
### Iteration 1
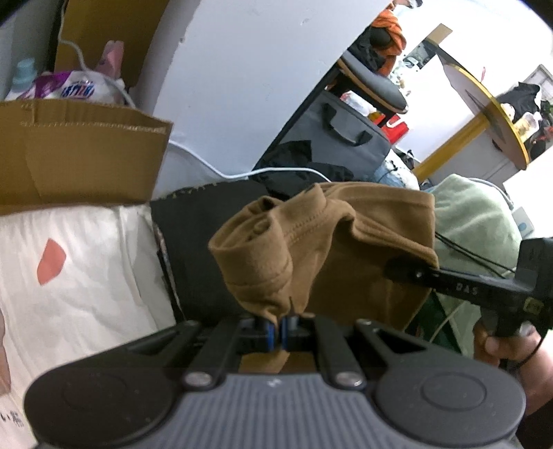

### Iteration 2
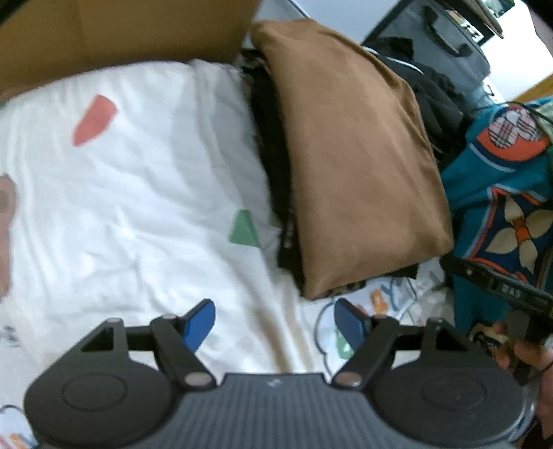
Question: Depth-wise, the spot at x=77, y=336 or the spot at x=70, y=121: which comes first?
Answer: The spot at x=77, y=336

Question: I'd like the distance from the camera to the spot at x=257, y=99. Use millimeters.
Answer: 262 millimetres

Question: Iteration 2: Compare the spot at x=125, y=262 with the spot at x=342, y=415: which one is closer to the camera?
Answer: The spot at x=342, y=415

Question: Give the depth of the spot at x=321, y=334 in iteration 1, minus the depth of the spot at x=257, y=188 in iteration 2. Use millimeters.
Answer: -182 millimetres

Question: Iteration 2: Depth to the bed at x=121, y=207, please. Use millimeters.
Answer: 219 millimetres

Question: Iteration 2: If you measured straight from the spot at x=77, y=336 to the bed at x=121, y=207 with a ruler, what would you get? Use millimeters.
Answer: 134 millimetres

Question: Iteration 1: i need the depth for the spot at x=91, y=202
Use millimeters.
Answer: 370 millimetres

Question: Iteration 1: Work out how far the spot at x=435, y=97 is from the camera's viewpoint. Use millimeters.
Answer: 1697 millimetres

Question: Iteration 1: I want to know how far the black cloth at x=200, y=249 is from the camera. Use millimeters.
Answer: 332 millimetres

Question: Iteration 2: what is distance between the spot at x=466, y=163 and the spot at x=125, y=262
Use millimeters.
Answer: 444 millimetres

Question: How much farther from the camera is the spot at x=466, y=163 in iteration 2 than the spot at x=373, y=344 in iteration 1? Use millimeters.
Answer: 209 millimetres

